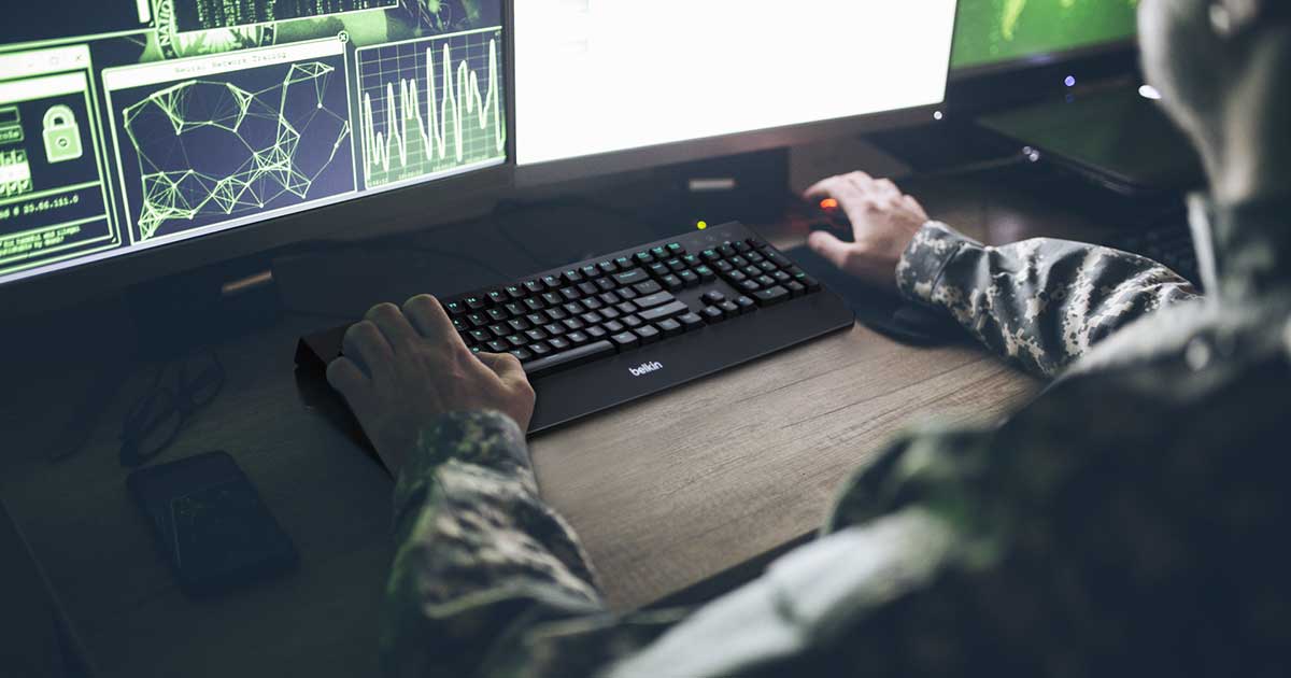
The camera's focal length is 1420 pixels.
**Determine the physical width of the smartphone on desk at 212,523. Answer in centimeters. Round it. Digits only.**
7

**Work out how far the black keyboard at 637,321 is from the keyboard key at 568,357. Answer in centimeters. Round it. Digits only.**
7

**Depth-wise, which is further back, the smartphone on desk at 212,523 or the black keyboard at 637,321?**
black keyboard

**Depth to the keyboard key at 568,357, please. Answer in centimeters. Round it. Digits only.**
103

